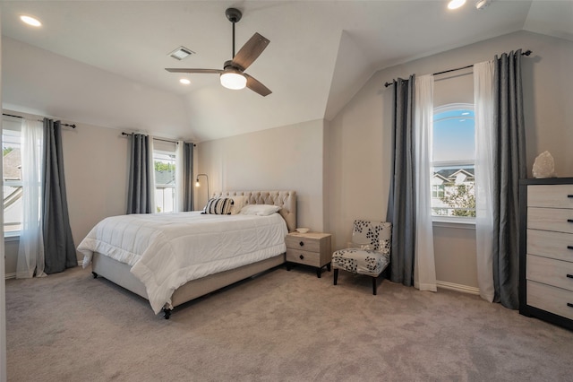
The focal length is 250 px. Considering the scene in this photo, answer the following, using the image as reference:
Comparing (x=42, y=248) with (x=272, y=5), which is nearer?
(x=272, y=5)

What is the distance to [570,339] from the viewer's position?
2184 mm

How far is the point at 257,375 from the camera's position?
1802mm

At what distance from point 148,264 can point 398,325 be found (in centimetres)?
254

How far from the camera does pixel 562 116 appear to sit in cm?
269

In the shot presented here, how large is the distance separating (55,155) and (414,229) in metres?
5.50

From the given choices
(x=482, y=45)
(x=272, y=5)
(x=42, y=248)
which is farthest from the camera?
(x=42, y=248)

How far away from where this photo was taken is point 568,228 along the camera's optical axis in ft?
7.57

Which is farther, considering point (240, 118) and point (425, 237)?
point (240, 118)

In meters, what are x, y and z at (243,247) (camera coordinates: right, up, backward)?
(-0.57, -0.75, -3.34)

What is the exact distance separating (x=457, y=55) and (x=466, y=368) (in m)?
3.49

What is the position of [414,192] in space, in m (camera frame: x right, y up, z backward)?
(1.71, -0.02, -3.36)

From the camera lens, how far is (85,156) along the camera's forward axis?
441cm

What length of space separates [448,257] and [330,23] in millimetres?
3241

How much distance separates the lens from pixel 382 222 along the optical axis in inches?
142

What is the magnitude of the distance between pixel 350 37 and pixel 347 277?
3.21 meters

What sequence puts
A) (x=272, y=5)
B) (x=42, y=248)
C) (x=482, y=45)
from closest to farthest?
(x=272, y=5), (x=482, y=45), (x=42, y=248)

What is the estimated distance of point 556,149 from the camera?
272cm

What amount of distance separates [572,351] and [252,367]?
8.47 feet

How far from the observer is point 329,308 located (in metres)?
2.74

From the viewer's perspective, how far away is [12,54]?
3125 millimetres

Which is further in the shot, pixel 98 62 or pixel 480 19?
pixel 98 62

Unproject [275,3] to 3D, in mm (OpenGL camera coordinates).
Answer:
(-114, 1916, -2562)
